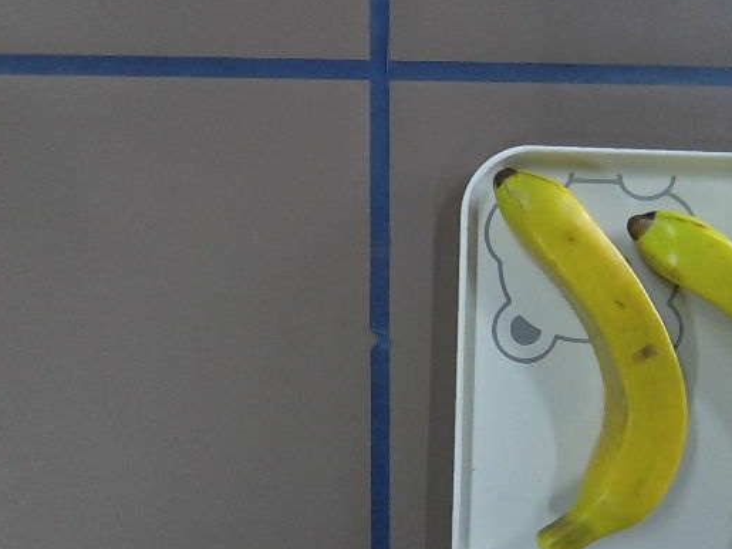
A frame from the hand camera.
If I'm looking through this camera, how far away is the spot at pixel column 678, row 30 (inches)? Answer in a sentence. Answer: The camera sees the spot at pixel column 678, row 30 at a depth of 13.4in.
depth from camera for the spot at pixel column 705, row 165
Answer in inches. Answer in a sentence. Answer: The range from the camera to the spot at pixel column 705, row 165 is 13.5in.
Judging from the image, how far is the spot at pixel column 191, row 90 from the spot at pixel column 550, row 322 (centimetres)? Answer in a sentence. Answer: The spot at pixel column 550, row 322 lies at a distance from the spot at pixel column 191, row 90 of about 21.7cm.
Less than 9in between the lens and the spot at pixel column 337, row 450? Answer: No.
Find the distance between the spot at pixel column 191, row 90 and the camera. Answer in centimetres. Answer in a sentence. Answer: The camera is separated from the spot at pixel column 191, row 90 by 32.6cm.
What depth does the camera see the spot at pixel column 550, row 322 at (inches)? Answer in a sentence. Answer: Looking through the camera, the spot at pixel column 550, row 322 is about 13.5in away.
